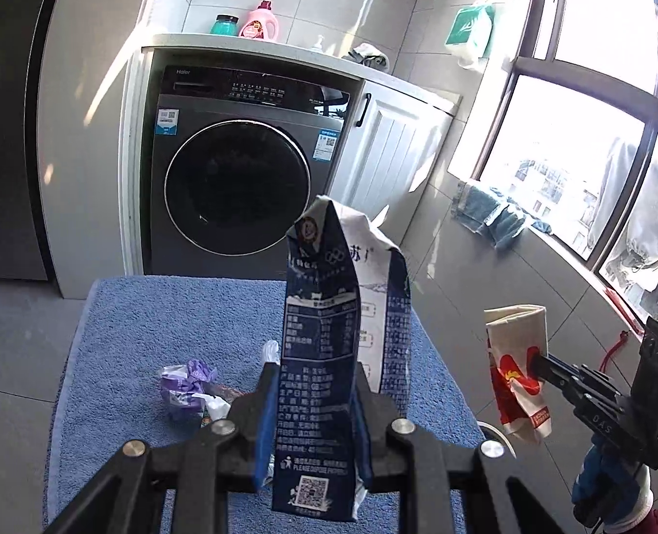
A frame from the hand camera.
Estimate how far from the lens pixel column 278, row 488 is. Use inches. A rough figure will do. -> roughly 3 inches
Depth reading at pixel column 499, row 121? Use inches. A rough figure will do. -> roughly 37 inches
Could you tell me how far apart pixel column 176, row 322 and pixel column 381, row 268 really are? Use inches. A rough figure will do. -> roughly 14 inches
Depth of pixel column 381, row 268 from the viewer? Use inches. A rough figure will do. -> roughly 5 inches
